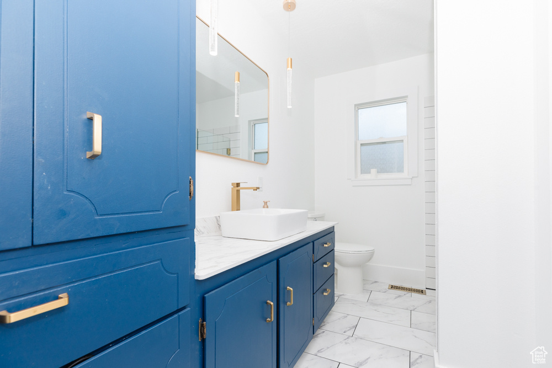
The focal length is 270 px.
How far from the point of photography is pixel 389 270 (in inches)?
120

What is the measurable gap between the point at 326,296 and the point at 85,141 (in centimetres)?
190

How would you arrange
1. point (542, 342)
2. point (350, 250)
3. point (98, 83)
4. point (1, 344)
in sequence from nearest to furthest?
point (1, 344) → point (98, 83) → point (542, 342) → point (350, 250)

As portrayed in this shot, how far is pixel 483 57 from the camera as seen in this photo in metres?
1.34

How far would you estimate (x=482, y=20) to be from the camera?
1.34m

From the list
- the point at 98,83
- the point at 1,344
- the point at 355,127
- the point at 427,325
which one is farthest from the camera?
the point at 355,127

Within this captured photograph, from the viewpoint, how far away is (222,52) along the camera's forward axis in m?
1.82

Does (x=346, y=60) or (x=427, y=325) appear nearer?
(x=427, y=325)

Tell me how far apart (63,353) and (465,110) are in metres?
1.78

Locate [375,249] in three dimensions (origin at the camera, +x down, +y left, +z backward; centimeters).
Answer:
(75, -114, -311)

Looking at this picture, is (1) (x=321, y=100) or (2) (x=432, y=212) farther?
(1) (x=321, y=100)

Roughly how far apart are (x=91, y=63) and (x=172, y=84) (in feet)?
0.74

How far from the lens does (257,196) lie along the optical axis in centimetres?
224

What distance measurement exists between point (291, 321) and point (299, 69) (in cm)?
253

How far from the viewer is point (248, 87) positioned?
2.12 metres

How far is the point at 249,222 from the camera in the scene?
1473 mm

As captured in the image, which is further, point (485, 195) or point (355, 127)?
point (355, 127)

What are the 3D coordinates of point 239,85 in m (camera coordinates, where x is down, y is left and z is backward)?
(-0.72, 0.27, -2.00)

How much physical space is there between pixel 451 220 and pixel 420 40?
2.04 m

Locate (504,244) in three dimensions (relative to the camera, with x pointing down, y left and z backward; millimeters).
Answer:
(292, -1097, -1310)

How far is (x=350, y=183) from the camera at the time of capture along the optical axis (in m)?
3.22

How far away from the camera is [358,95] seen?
321 cm

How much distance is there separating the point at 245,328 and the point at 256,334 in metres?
0.10
